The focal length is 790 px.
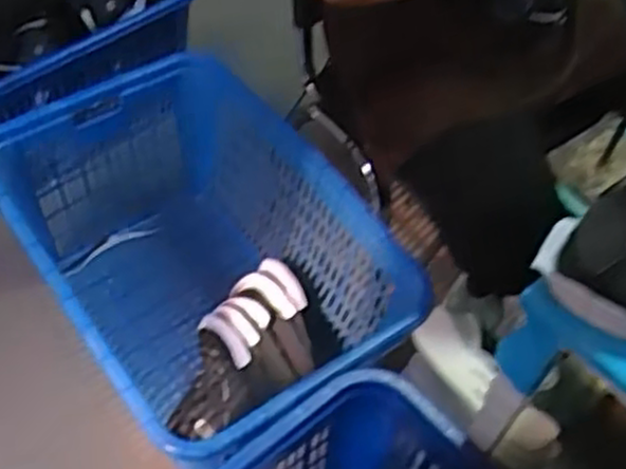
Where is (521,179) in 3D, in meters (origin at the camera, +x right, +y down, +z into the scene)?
(0.348, -0.092, 1.331)

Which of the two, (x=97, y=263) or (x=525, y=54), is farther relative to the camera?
(x=97, y=263)

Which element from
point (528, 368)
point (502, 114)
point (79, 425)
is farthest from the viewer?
point (79, 425)

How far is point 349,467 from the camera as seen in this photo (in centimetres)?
139.5

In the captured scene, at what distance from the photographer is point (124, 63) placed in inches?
64.06

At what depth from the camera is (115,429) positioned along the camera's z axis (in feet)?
5.27

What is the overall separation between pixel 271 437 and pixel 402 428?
0.24m

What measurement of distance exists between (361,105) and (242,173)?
32.0 centimetres

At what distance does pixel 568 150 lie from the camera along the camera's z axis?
4.632 ft

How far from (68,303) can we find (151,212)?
0.56 meters

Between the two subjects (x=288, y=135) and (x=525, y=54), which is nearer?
(x=525, y=54)

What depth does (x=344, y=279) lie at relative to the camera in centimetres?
155.6

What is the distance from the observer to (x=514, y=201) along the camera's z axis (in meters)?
1.36

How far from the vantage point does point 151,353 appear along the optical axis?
158.6 cm

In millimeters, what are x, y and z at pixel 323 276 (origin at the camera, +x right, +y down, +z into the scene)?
(19, 84, 1587)

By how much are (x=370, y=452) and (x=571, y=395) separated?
0.42 m

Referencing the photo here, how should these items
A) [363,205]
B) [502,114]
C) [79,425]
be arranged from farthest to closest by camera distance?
1. [79,425]
2. [363,205]
3. [502,114]

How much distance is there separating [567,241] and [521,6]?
50.7 cm

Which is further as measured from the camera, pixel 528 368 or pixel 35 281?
pixel 35 281

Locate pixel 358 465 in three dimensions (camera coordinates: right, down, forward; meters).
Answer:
(0.081, 0.408, 1.389)

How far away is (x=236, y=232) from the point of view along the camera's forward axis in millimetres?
1742

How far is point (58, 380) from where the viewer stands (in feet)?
5.41

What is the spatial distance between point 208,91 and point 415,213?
575 mm
